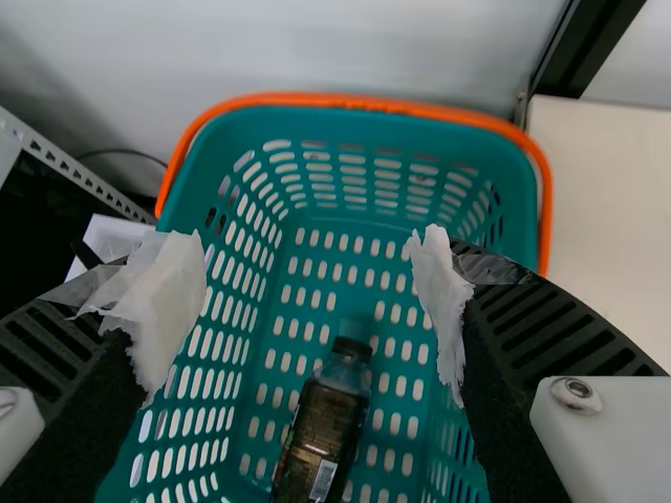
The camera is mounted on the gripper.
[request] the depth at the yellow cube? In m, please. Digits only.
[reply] no yellow cube in this image
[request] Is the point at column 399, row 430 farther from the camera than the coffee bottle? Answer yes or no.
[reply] yes
